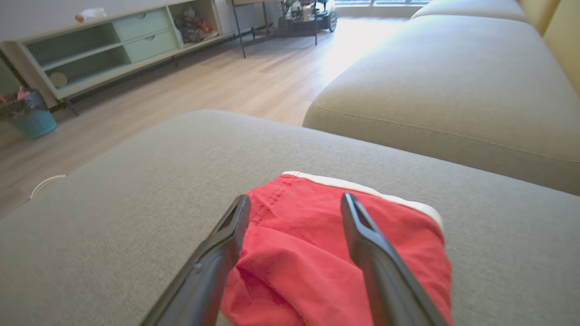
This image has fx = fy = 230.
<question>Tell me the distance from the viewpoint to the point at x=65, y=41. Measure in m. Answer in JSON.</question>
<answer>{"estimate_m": 1.5}</answer>
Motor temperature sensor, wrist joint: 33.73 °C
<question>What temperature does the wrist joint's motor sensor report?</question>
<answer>The wrist joint's motor sensor reports 33.73 °C.</answer>
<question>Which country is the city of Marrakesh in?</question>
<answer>Marrakesh is in Morocco.</answer>
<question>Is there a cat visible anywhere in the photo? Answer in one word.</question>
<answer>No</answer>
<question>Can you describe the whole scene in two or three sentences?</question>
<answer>A gripper with two dark fingers is positioned over a piece of red fabric with a white edge, which lies on a grey upholstered surface. Behind it are another grey cushioned section, a light wood-look floor and a pale green cabinet with open shelves and drawers. A blue-green bin stands on the floor at the left.</answer>
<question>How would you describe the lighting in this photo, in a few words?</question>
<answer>Bright, with daylight-like glare</answer>
